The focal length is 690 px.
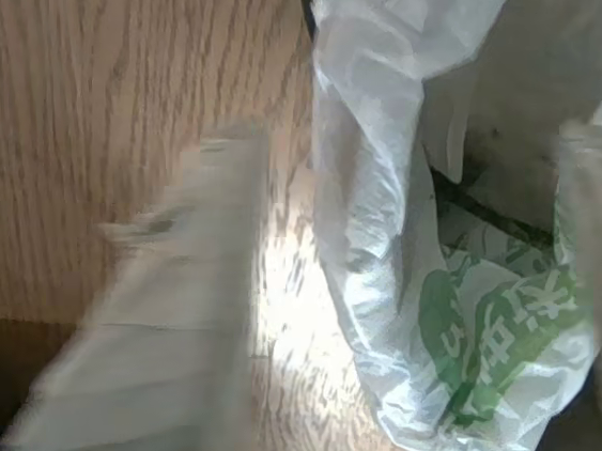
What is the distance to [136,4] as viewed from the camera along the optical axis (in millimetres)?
397

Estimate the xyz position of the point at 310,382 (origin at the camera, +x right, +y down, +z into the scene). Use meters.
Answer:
(0.009, 0.117, 0.528)

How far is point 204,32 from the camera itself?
15.87 inches

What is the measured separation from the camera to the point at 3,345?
0.518 meters

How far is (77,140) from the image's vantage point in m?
0.438

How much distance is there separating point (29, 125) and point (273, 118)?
0.492 feet

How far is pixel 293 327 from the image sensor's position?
1.651 feet

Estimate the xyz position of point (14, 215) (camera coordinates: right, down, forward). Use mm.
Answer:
(-186, -7, 466)

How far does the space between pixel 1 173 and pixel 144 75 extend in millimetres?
117

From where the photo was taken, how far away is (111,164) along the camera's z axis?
0.446 meters

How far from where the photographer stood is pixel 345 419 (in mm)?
546

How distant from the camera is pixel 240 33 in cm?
40.2

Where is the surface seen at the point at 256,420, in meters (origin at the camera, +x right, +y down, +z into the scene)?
(-0.033, 0.150, 0.547)

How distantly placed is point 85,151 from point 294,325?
186mm

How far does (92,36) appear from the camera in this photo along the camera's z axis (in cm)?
40.8
